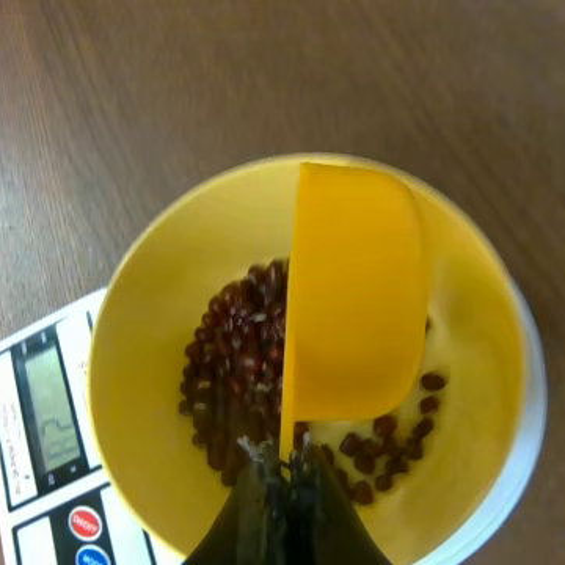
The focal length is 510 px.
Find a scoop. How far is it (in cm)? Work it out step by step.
Position in the image: (357, 256)
Opposite edges: (350, 420), (364, 167)
Apparent size = sqrt((364 - 350)**2 + (420 - 167)**2) = 253 px
Physical size ~ 5.6 cm
Depth = focal length * physical size / apparent size = 510 * 5.6 / 253 = 11.3 cm
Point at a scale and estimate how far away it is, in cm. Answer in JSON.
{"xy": [68, 523], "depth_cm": 19.3}
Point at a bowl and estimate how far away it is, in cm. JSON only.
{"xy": [222, 229], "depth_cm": 17.0}
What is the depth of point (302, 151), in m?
0.264
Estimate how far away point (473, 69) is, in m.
0.268
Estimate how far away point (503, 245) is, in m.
0.229
